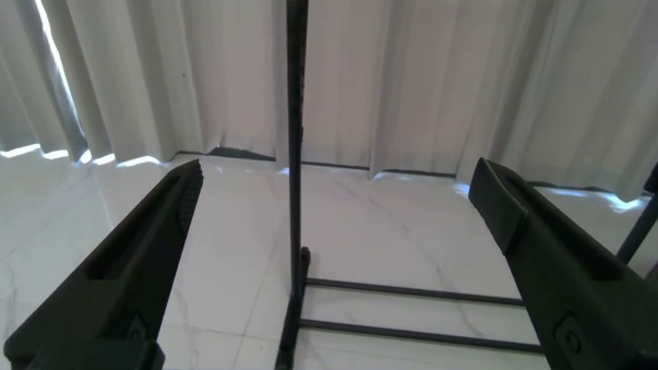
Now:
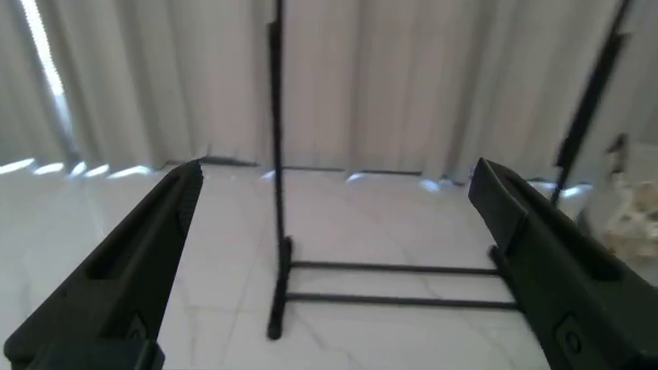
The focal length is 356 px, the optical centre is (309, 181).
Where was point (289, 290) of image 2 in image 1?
[303, 315]
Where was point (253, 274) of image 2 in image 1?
[263, 291]
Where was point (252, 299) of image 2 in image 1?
[260, 323]
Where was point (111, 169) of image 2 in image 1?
[118, 159]
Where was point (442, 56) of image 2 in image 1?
[491, 43]
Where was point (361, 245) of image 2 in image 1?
[387, 260]
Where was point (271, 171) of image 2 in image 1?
[288, 168]
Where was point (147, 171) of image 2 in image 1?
[156, 162]
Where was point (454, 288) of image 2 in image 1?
[496, 322]
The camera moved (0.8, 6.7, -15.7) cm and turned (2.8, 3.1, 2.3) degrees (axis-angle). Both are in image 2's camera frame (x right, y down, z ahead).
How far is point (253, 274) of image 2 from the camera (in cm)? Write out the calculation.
In image 1: (263, 291)
Lens distortion: small
Without the rotation = (263, 291) rotated by (-2.8, -3.1, -2.3) degrees = (247, 314)
Disparity in y = 314 - 274 = 40 px
Pixels from centre = 314 - 181 = 133 px
Depth = (focal length × move down - pixels from centre × move ahead) / disparity = (356 × 6.7 - 133 × (-15.7)) / 40 = (2385.2 - (-2088.1)) / 40 = 4473.3 / 40 = 111.8 cm
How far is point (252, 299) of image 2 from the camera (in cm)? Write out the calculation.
In image 1: (260, 323)
Lens distortion: small
Without the rotation = (260, 323) rotated by (-2.8, -3.1, -2.3) degrees = (245, 347)
Disparity in y = 347 - 299 = 48 px
Pixels from centre = 347 - 181 = 166 px
Depth = (focal length × move down - pixels from centre × move ahead) / disparity = (356 × 6.7 - 166 × (-15.7)) / 48 = (2385.2 - (-2606.2)) / 48 = 4991.4 / 48 = 104.0 cm
